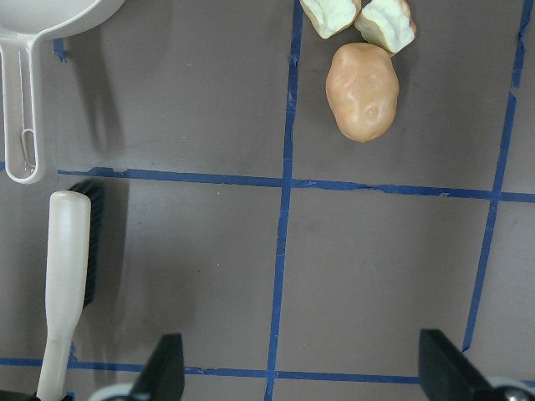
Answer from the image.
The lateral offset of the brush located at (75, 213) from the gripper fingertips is 0.208 metres to the left.
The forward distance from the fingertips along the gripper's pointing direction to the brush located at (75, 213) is 0.235 metres.
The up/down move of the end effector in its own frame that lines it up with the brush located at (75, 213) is 0.019 metres up.
